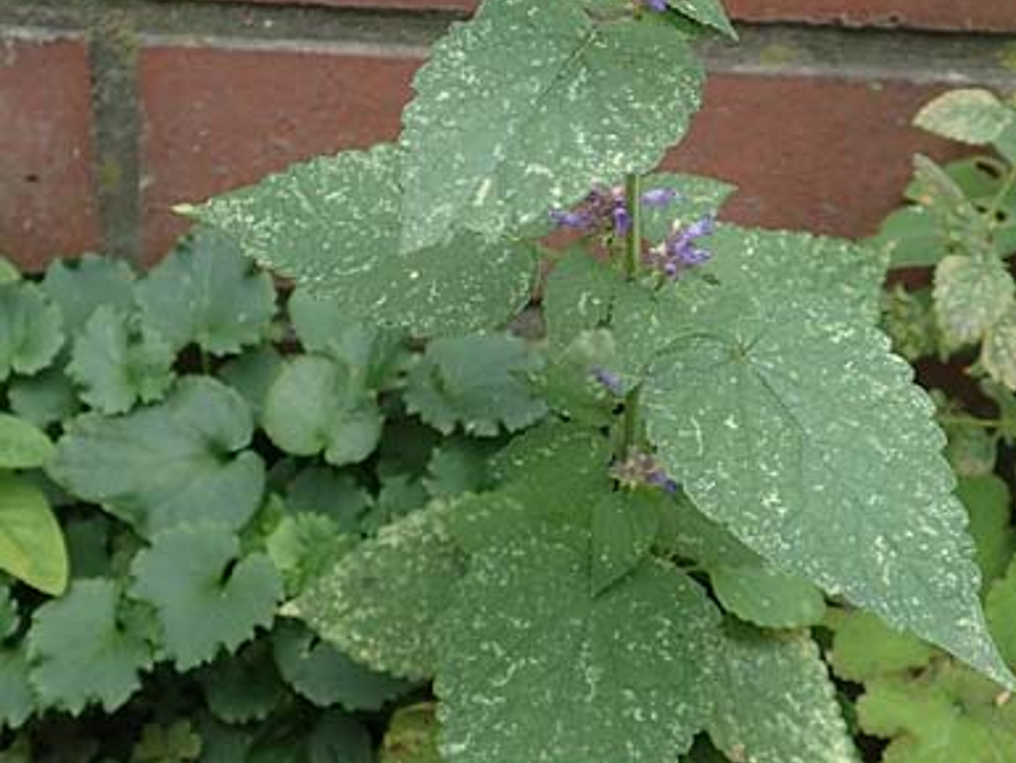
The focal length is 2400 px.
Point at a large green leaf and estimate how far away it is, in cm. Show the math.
Location: (811, 431)
Opposite edges: (711, 262), (1001, 679)
Size in the image = sqrt((1001 - 711)**2 + (679 - 262)**2) = 508 px
Actual size ~ 8.3 cm
Depth = focal length * actual size / size in the image = 2400 * 8.3 / 508 = 39.2 cm
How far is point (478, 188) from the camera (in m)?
0.357
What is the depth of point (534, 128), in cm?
36.7
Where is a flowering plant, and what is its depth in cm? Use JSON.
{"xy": [653, 304], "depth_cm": 41.9}
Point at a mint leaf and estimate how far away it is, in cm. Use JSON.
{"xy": [560, 706], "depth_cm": 43.4}
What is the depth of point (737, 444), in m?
0.393
